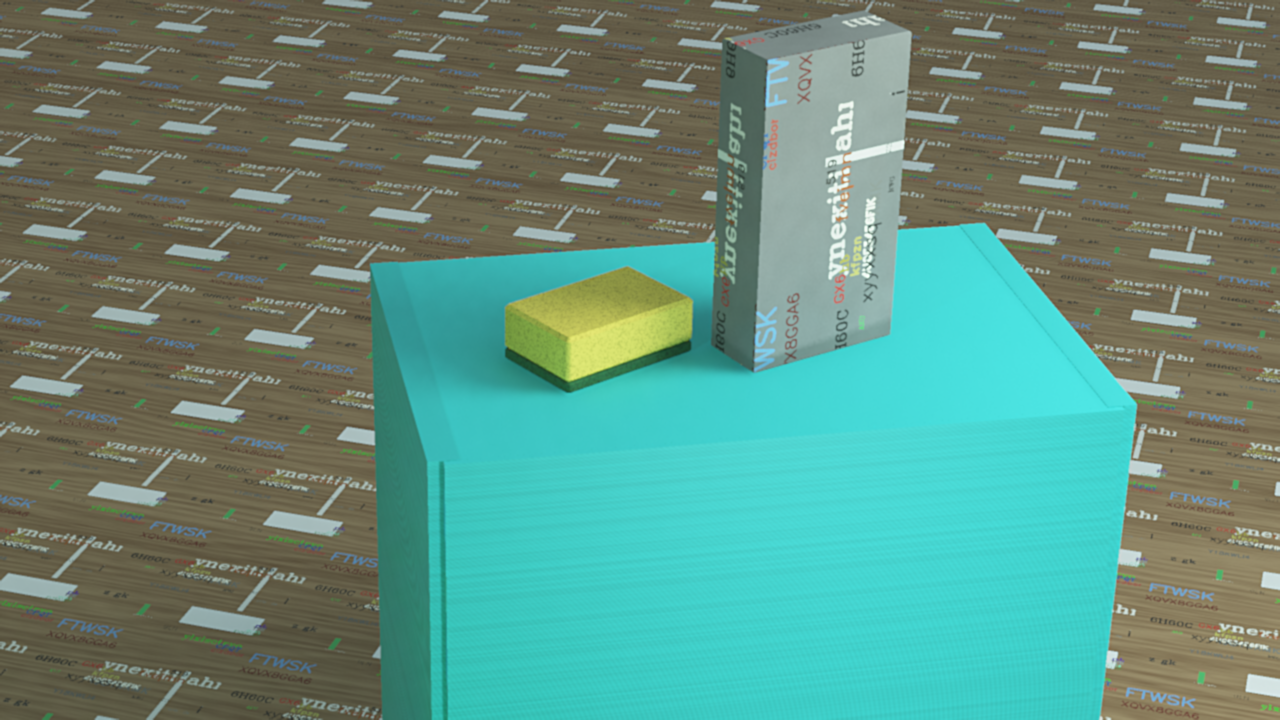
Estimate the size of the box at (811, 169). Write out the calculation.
Real span: about 18.1 cm
Edges: (804, 358), (817, 20)
Span in the image = sqrt((817 - 804)^2 + (358 - 20)^2) = 338 px
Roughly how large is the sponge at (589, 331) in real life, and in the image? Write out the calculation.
Real span: about 10.3 cm
Edges: (507, 358), (691, 299)
Span in the image = sqrt((691 - 507)^2 + (358 - 299)^2) = 193 px
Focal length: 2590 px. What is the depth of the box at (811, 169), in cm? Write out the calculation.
Depth = focal length * real span / span in the image = 2590 * 18.1 / 338 = 138.7 cm
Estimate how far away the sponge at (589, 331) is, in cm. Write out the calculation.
Depth = focal length * real span / span in the image = 2590 * 10.3 / 193 = 138.2 cm
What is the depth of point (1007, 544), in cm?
136.8
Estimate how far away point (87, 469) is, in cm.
224.6
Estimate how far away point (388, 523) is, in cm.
149.7
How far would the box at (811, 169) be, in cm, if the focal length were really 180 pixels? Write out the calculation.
Depth = focal length * real span / span in the image = 180 * 18.1 / 338 = 9.6 cm
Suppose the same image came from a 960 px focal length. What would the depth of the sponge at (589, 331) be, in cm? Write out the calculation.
Depth = focal length * real span / span in the image = 960 * 10.3 / 193 = 51.2 cm
